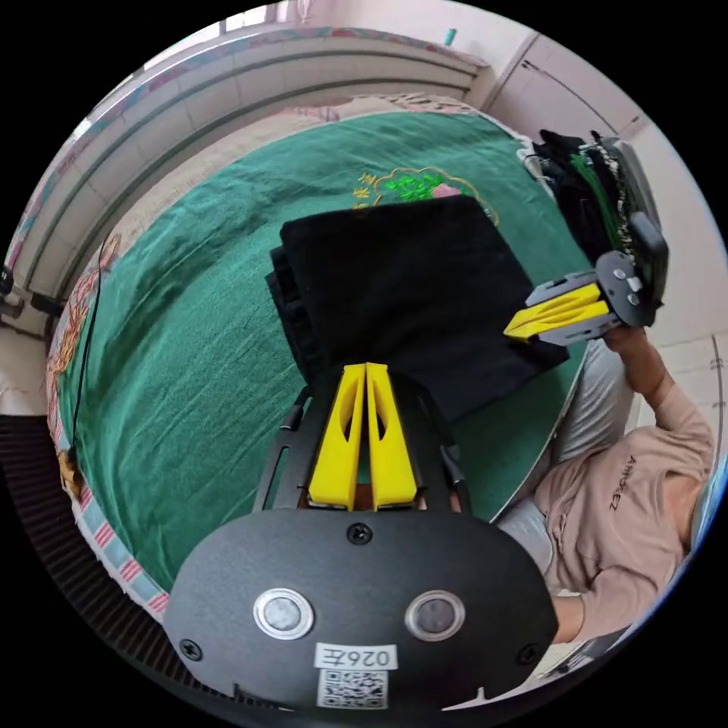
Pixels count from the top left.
depth of the spot at pixel (x=491, y=500) (centimeters): 31.3
the spot at pixel (x=261, y=281) → the spot at pixel (x=540, y=415) length (centimeters): 58.0
the spot at pixel (x=246, y=409) camera distance (centimeters): 28.3
closer to viewer the spot at pixel (x=201, y=509) vs the spot at pixel (x=540, y=415): spot at pixel (x=201, y=509)
the spot at pixel (x=261, y=281) distance from lens (centimeters): 30.4
depth reading for the spot at pixel (x=227, y=327) (centimeters): 29.1
